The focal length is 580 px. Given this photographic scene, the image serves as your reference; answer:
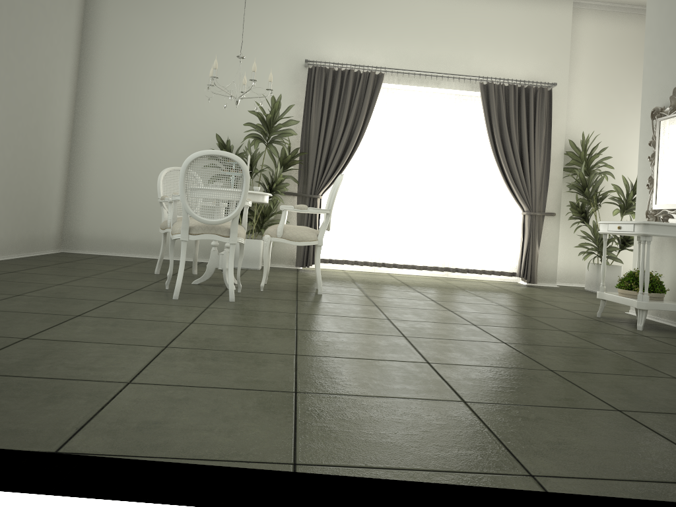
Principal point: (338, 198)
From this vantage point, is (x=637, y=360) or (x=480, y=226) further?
(x=480, y=226)

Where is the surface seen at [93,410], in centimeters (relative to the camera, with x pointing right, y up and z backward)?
(-73, -63, -174)

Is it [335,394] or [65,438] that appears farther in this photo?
[335,394]

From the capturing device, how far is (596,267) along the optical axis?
7314mm

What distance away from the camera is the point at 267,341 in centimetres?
291

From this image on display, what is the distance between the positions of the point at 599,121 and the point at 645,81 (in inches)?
116

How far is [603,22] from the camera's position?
8.22 m

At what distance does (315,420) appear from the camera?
5.91ft

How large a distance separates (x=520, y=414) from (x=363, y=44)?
6.30m

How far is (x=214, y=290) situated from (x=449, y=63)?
4644 millimetres

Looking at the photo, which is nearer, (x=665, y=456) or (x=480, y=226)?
(x=665, y=456)

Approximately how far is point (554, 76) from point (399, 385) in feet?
21.6

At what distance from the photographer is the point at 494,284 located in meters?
7.30

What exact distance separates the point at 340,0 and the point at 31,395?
266 inches

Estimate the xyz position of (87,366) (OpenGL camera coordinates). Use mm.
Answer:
(-950, -638, -2209)

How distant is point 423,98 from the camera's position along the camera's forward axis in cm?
764

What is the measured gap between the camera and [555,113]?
7.82 meters

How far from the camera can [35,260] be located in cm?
602

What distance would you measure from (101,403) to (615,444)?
5.22 ft

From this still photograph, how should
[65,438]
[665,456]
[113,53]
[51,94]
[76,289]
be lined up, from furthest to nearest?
[113,53] → [51,94] → [76,289] → [665,456] → [65,438]

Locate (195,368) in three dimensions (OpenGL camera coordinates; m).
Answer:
(-0.56, -0.67, -2.30)

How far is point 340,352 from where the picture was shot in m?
2.79

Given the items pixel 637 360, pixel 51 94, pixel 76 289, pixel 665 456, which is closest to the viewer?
pixel 665 456
